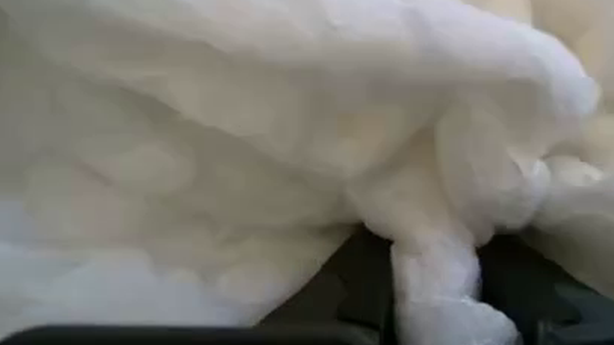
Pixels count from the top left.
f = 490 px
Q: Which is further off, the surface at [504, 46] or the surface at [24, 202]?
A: the surface at [24, 202]
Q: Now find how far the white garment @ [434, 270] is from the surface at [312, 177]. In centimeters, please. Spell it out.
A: four centimetres
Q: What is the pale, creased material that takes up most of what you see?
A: It looks like white or cream fabric, loosely folded and bunched up.
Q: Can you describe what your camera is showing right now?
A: Pale, soft-looking fabric fills most of the view, with folds and bunched parts. Black parts show along the bottom, with a bunched whitish piece hanging down in front of them. The picture is rather blurry.
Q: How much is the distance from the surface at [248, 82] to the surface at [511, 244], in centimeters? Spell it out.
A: six centimetres
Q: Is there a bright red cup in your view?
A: No, I don't see a red cup.
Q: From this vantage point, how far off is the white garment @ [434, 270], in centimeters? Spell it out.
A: eight centimetres
